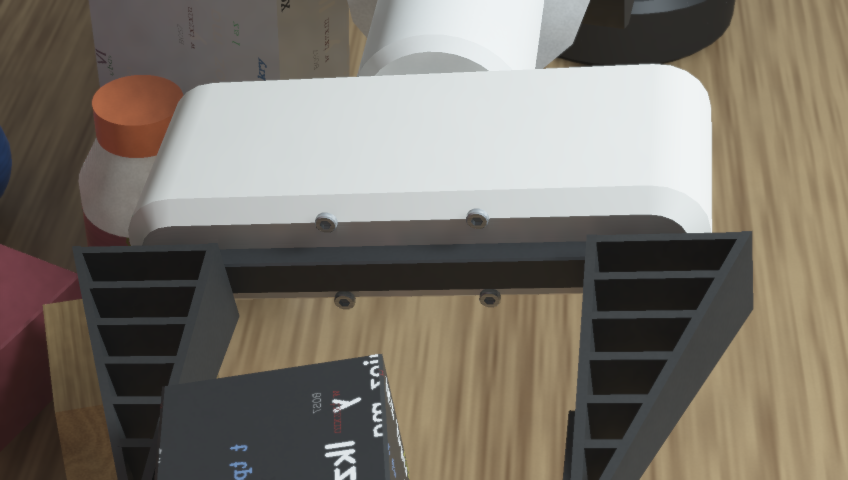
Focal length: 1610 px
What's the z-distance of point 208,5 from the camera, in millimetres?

~551 mm

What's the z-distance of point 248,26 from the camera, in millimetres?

~543 mm

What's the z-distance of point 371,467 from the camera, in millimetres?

~292 mm

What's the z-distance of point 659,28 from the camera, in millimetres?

~721 mm

